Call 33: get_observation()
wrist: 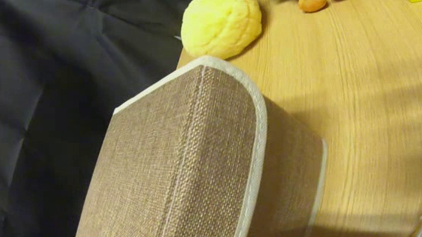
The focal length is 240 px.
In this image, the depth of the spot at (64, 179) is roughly 30.4 inches.
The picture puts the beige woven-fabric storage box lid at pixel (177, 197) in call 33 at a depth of 4.5 inches.
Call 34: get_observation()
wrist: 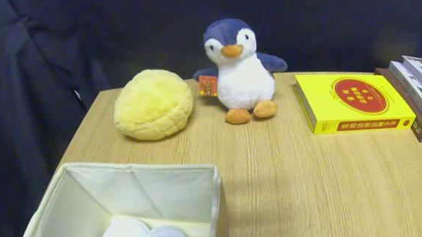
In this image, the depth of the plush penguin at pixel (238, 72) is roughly 18.3 inches.
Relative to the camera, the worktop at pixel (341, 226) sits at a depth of 11.8 inches.
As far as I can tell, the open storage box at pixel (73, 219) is 9.4 inches from the camera.
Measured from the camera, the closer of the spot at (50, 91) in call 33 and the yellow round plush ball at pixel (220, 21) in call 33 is the yellow round plush ball at pixel (220, 21) in call 33.
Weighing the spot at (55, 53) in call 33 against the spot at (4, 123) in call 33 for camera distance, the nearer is the spot at (4, 123) in call 33.
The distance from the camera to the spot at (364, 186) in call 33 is 7.5 inches.
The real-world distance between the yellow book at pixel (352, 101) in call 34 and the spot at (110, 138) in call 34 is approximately 21.4 inches.
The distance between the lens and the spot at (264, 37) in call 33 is 15.8 inches.
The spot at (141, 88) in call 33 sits 35.8 inches from the camera.
